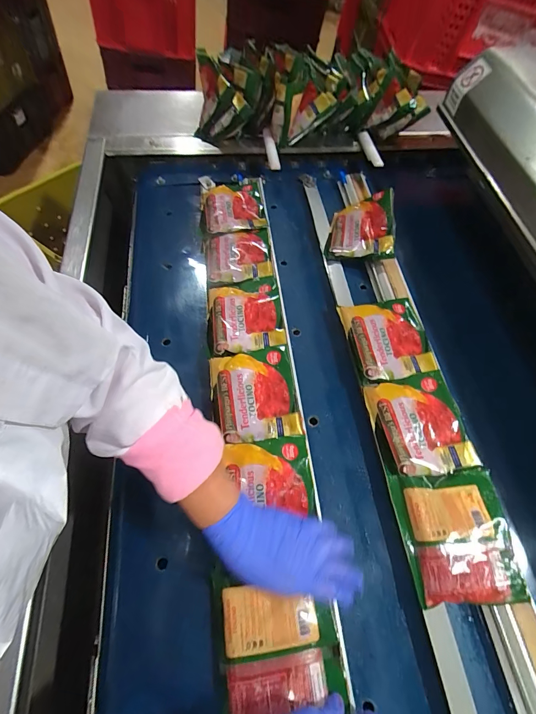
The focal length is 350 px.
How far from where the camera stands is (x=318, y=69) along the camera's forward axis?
2.599 feet

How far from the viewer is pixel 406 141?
846 millimetres

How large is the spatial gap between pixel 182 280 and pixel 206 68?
0.49m

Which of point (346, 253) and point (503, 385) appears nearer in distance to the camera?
point (503, 385)

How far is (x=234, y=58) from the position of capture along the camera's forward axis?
2.518 feet

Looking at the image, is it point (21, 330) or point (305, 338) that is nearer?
point (21, 330)

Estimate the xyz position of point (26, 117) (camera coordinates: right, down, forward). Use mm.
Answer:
(-1182, -1171, 1698)

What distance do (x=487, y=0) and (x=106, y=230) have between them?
3.550 feet

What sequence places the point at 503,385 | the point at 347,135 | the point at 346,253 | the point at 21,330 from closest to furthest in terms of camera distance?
the point at 21,330 → the point at 503,385 → the point at 346,253 → the point at 347,135

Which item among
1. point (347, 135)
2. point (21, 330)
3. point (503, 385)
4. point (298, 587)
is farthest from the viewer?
point (347, 135)

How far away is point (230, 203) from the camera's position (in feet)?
2.28

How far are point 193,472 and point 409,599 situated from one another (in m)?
0.31

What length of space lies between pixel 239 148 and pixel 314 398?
631mm

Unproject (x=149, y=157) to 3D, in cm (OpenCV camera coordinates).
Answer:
(-26.8, -45.1, 78.4)

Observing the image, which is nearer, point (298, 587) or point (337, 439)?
point (298, 587)

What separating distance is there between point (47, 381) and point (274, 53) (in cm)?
86.8

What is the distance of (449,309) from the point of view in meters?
0.64

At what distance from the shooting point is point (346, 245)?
662 mm

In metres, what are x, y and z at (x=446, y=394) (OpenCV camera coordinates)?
(0.265, 0.056, 0.515)

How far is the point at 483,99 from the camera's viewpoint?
60.9cm

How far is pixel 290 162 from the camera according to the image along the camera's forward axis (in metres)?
0.82

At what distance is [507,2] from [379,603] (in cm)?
130.9

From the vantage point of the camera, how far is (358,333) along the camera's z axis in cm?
56.5
